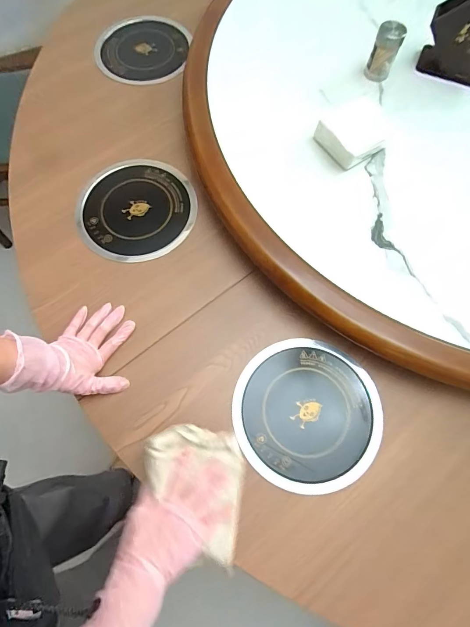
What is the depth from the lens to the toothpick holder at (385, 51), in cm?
58.7
